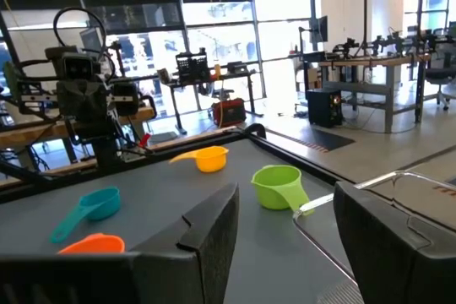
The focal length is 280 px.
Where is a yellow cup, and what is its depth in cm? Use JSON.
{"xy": [209, 156], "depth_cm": 60.0}
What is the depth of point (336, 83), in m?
4.06
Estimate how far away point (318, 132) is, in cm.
389.6
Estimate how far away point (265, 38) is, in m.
4.63
